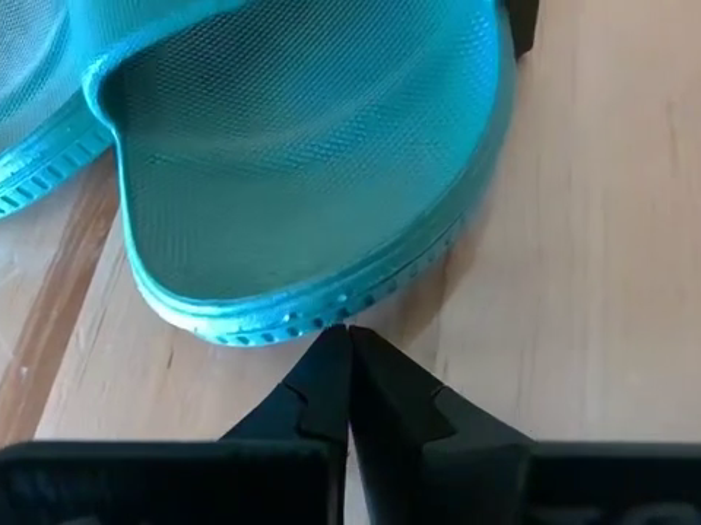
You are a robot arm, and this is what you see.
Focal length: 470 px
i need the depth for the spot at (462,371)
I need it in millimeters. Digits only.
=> 111
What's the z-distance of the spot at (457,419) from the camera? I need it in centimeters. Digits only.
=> 6.5
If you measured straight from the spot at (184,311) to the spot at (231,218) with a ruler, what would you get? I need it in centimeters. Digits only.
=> 2.7
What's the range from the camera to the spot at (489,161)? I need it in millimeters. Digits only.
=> 114
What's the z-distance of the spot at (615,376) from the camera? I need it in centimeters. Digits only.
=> 10.7
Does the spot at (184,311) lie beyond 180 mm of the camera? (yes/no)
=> No
